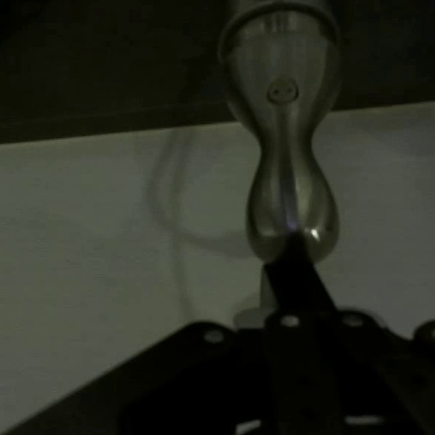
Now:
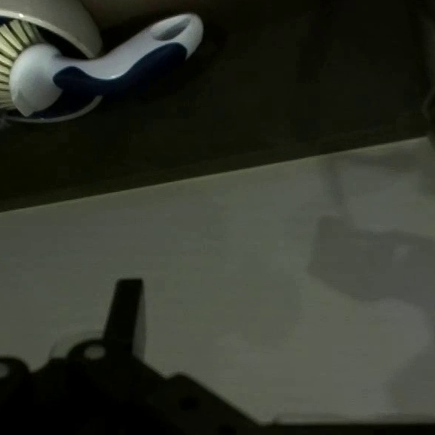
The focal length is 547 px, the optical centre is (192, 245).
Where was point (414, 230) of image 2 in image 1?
[224, 217]
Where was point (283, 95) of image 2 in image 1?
[102, 63]
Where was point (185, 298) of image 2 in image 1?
out of view
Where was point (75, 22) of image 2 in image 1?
out of view
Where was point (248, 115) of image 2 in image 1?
[63, 81]
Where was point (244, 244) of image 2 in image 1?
[44, 222]
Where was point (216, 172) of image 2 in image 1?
[23, 141]
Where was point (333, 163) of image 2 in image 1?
[150, 142]
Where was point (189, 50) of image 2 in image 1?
out of view
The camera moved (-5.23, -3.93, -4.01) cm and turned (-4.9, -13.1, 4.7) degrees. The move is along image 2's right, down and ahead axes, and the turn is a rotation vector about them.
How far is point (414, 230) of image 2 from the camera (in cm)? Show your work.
In image 1: (224, 217)
Lens distortion: small
Corrected for the turn = (224, 217) rotated by (4.9, 13.1, -4.7) degrees = (350, 160)
Parallax in y = 160 - 230 = -70 px
Pixels from centre = 160 - 245 = -85 px
Depth = (focal length · move down - pixels from centre · move ahead) / parallax = (547 · (-3.93) - (-85) · (-4.01)) / (-70) = (-2149.71 - 340.85) / (-70) = -2490.56 / (-70) = 35.6 cm
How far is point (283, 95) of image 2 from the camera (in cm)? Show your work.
In image 1: (102, 63)
Lens distortion: small
Corrected for the turn = (102, 63) rotated by (4.9, 13.1, -4.7) degrees = (210, 15)
Parallax in y = 15 - 95 = -80 px
Pixels from centre = 15 - 245 = -230 px
Depth = (focal length · move down - pixels from centre · move ahead) / parallax = (547 · (-3.93) - (-230) · (-4.01)) / (-80) = (-2149.71 - 922.3) / (-80) = -3072.01 / (-80) = 38.4 cm
